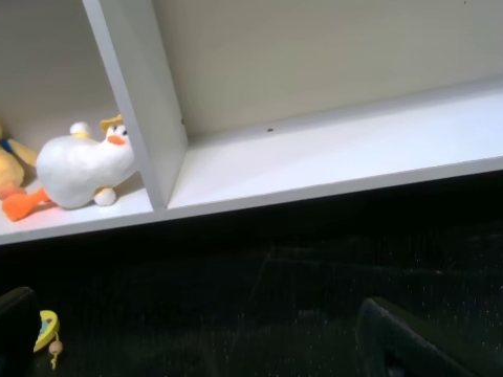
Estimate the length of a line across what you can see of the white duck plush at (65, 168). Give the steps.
Actual size ≈ 7.6 cm
Endpoints: (60, 136), (72, 207)
Size in pixels = √((72 - 60)² + (207 - 136)²) = 72 px
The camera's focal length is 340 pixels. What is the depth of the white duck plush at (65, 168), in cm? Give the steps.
Distance from the camera = focal length · actual size / size in pixels = 340 · 7.6 / 72 = 35.9 cm
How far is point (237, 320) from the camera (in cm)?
30.0
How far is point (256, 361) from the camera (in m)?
0.26
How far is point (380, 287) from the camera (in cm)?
29.5
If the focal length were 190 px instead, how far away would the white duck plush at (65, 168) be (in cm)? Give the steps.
Distance from the camera = focal length · actual size / size in pixels = 190 · 7.6 / 72 = 20.1 cm
